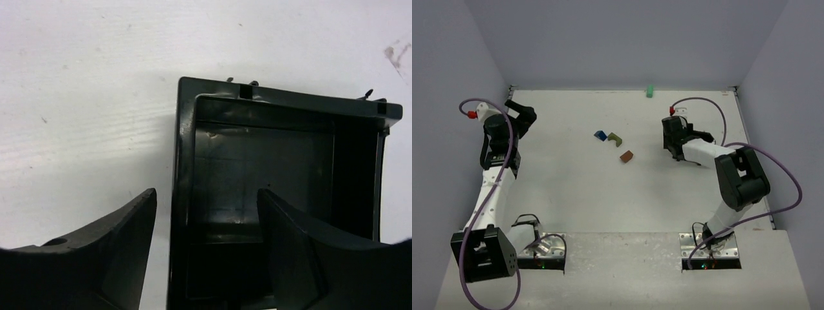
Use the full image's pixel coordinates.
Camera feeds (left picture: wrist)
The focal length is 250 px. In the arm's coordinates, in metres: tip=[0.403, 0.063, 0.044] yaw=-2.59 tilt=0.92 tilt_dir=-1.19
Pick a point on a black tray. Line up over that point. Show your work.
Black tray: at (182, 193)
Spot straight below the gripper: (197, 184)
Error right in the image ≈ -0.019 m
Error up in the image ≈ 0.002 m
Image right, in the arm's axes = (cos(yaw), sin(yaw)) = (cos(-2.59), sin(-2.59)) = (-0.852, -0.524)
Image up, in the arm's axes = (-sin(yaw), cos(yaw)) = (0.524, -0.852)
Move = error right × image right + error up × image up = -0.019 × (-0.852, -0.524) + 0.002 × (0.524, -0.852) = (0.017, 0.008) m
New position = tip + move = (0.403, 0.063) + (0.017, 0.008) = (0.420, 0.071) m
Distance to move = √(0.017² + 0.008²) = 0.019 m
Lined up already (within 0.02 m)? 0.019 < 0.02, so yes
